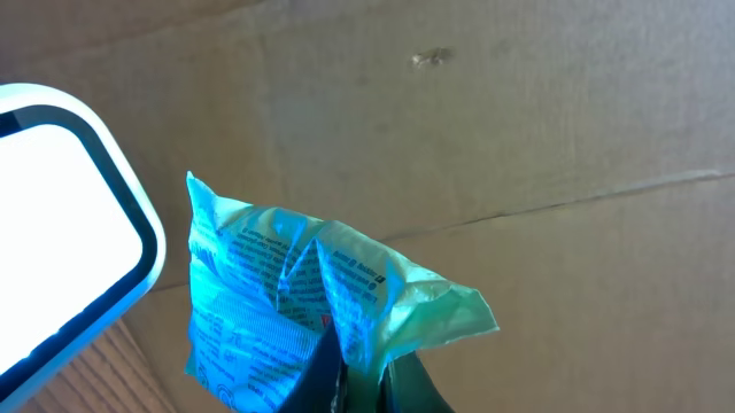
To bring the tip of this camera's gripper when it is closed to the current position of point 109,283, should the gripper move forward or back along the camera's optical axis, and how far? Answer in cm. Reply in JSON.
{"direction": "forward", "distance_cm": 4.5}

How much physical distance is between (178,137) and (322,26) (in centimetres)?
10.6

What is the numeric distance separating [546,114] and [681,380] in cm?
23.4

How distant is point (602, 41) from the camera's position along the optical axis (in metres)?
0.196

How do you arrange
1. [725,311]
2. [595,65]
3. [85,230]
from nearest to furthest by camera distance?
[85,230]
[595,65]
[725,311]

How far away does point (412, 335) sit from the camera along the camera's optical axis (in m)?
0.078

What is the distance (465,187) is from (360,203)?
0.065 m

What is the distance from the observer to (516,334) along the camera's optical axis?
265 millimetres

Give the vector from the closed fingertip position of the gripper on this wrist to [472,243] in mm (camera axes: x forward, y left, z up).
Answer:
(146, -70, 10)

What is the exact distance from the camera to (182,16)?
0.649 ft

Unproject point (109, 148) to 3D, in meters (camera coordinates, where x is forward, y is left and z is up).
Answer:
(0.140, 0.097, 0.021)

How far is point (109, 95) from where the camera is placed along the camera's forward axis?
0.213 meters

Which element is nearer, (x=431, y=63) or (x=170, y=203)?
(x=431, y=63)

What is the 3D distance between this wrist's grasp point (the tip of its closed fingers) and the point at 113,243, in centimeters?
10.9

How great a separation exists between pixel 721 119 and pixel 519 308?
6.27 inches

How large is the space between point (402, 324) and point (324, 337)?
0.018 metres

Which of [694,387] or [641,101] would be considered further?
[694,387]

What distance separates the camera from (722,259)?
0.238 m

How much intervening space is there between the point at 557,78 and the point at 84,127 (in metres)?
0.222

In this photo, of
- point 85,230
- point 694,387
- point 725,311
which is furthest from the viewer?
point 694,387

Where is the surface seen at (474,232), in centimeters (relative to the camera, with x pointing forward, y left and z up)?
(23.7, -7.1, -1.7)

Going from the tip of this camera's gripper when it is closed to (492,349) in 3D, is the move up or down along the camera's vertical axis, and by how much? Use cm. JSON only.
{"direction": "down", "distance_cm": 7.0}

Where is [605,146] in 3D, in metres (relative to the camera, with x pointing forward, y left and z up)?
(0.215, -0.141, 0.034)

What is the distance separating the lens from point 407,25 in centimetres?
19.6

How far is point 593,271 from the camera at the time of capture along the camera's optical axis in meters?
0.245

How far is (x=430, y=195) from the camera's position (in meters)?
0.230

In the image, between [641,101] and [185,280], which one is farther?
[185,280]
